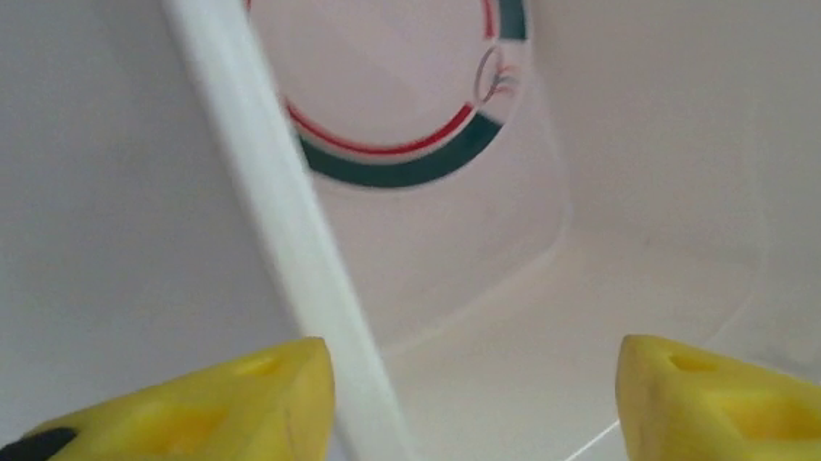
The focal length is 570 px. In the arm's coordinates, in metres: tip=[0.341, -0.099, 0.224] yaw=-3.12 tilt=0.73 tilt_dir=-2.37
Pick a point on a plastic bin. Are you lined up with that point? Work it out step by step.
Plastic bin: at (682, 94)
Where the gripper would land, going straight down: (234, 237)
Offset right in the image: about 0.190 m
Offset up in the image: about 0.067 m
Image right, in the arm's axes = (cos(yaw), sin(yaw)) = (cos(-3.12), sin(-3.12)) = (-1.000, -0.022)
Image up, in the arm's axes = (-sin(yaw), cos(yaw)) = (0.022, -1.000)
Move = offset right * image right + offset up * image up = 0.190 * (-1.000, -0.022) + 0.067 * (0.022, -1.000) = (-0.189, -0.071) m
Goal = tip + move = (0.341, -0.099) + (-0.189, -0.071) = (0.152, -0.170) m
Distance to move = sqrt((-0.189)^2 + (-0.071)^2) = 0.202 m
Lined up (within 0.02 m)? 0.202 >= 0.02, so no
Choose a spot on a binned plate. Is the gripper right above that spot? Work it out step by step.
Binned plate: at (380, 9)
Where the gripper would land, going straight down: (234, 237)
Offset right in the image: about 0.068 m
Offset up in the image: about 0.114 m
Image right, in the arm's axes = (cos(yaw), sin(yaw)) = (cos(-3.12), sin(-3.12)) = (-1.000, -0.022)
Image up, in the arm's axes = (-sin(yaw), cos(yaw)) = (0.022, -1.000)
Move = offset right * image right + offset up * image up = 0.068 * (-1.000, -0.022) + 0.114 * (0.022, -1.000) = (-0.065, -0.115) m
Goal = tip + move = (0.341, -0.099) + (-0.065, -0.115) = (0.276, -0.214) m
Distance to move = sqrt((-0.065)^2 + (-0.115)^2) = 0.132 m
Lined up (within 0.02 m)? 0.132 >= 0.02, so no
